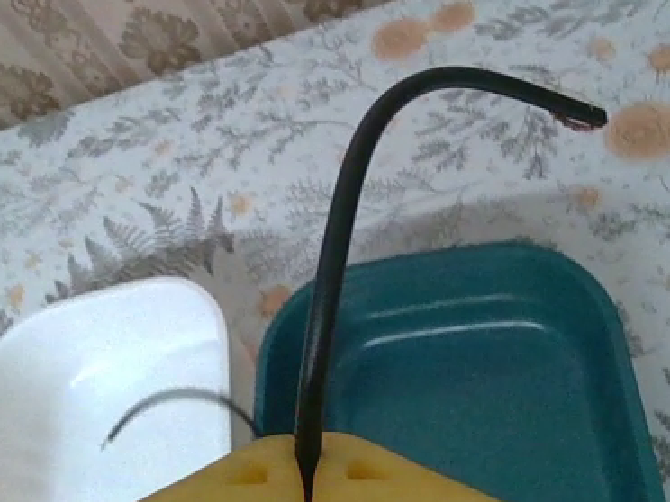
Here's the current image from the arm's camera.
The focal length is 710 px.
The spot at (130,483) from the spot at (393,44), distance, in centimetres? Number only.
33.7
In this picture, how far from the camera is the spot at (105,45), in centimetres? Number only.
55.5
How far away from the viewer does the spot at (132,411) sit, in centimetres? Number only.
42.6
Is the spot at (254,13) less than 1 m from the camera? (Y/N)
Y
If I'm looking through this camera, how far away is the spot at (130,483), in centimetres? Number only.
40.5
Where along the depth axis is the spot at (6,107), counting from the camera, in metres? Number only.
0.605
